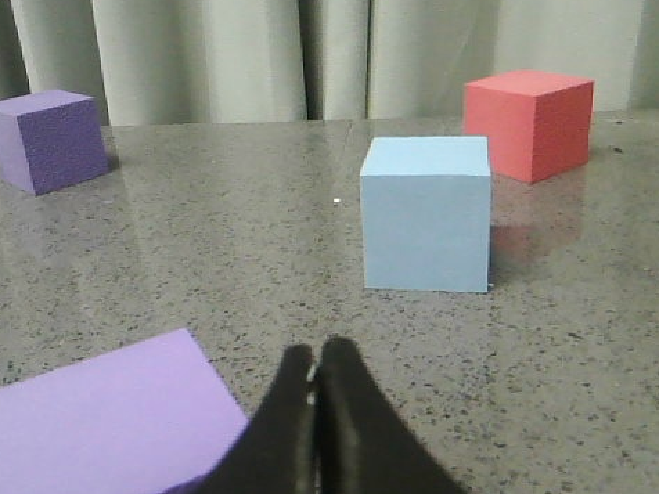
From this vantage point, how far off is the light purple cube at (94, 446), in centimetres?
The camera sees the light purple cube at (94, 446) at a depth of 16.2 cm.
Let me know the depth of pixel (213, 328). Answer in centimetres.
Pixel (213, 328) has a depth from the camera of 31.6 cm.
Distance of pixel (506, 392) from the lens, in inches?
The distance between the lens and pixel (506, 392) is 10.4 in.
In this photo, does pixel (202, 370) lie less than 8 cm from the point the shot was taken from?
no
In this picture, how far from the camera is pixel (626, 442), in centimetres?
In this image, the depth of pixel (626, 442) is roughly 23.8 cm.
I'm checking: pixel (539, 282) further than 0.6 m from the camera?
no
